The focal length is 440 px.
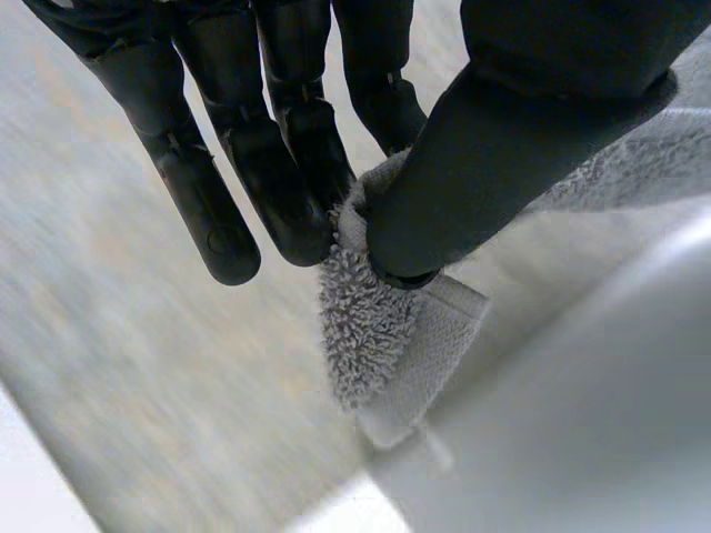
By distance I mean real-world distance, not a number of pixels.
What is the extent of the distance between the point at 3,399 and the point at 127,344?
13.0cm

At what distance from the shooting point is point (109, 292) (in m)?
0.511

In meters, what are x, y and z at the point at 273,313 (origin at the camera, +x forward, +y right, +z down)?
(0.543, -0.103, 0.054)

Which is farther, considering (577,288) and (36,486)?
(577,288)

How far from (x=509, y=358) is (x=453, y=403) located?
100mm

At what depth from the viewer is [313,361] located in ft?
1.795

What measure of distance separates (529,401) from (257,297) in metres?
0.348

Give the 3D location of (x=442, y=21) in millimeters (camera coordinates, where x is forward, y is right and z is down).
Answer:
(613, 122, -353)

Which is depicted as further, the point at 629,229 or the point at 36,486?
the point at 629,229

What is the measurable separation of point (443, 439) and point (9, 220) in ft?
1.858

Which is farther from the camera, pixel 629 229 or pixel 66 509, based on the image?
pixel 629 229

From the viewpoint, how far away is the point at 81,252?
0.508m

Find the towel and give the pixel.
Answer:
[361, 322]

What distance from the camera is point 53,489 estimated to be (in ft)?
1.517

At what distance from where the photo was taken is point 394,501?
47.1 centimetres

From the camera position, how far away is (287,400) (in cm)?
53.8

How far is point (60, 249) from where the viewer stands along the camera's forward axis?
19.84 inches

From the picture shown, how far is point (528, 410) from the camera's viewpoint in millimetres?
496
